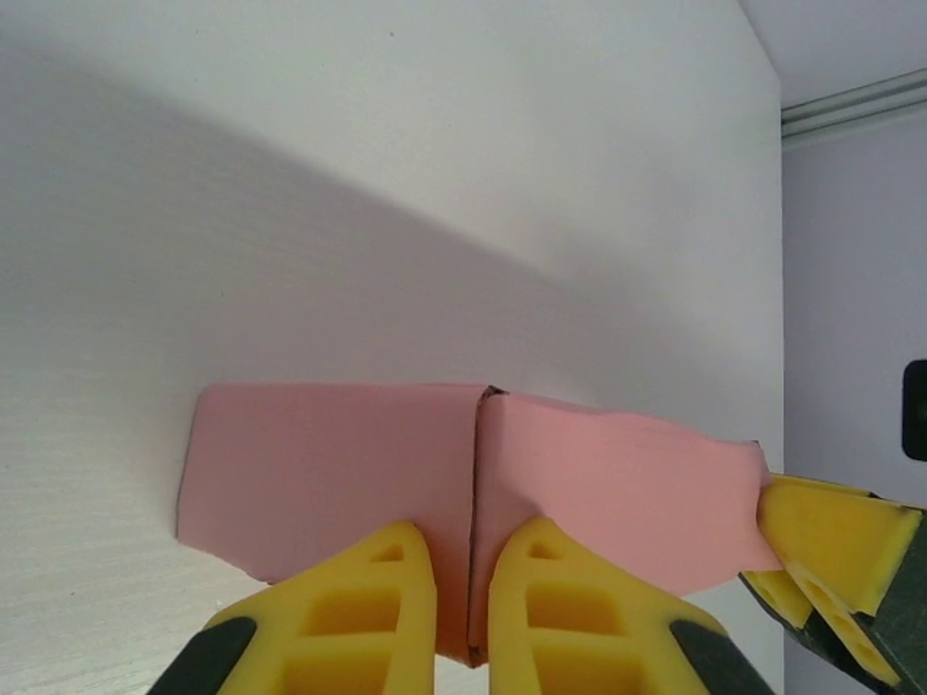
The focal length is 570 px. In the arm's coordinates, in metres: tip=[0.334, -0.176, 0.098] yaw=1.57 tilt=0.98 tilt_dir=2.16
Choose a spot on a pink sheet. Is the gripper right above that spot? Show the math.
Pink sheet: at (300, 469)
Going straight down, the gripper lands at: (206, 484)
Offset right in the picture ≈ -0.006 m, after correcting for the viewing angle (in raw pixels, the point is right of the landing spot)
Offset up in the picture ≈ 0.011 m
Picture right, in the arm's axes = (cos(yaw), sin(yaw)) = (cos(1.57), sin(1.57)) = (0.001, 1.000)
Picture up, in the arm's axes = (-sin(yaw), cos(yaw)) = (-1.000, 0.001)
Move = offset right · picture right + offset up · picture up = -0.006 · (0.001, 1.000) + 0.011 · (-1.000, 0.001) = (-0.011, -0.006) m
Goal = tip + move = (0.334, -0.176) + (-0.011, -0.006) = (0.323, -0.182) m
Distance to move = √((-0.011)² + (-0.006)²) = 0.013 m
Lined up (within 0.02 m)? 0.013 < 0.02, so yes
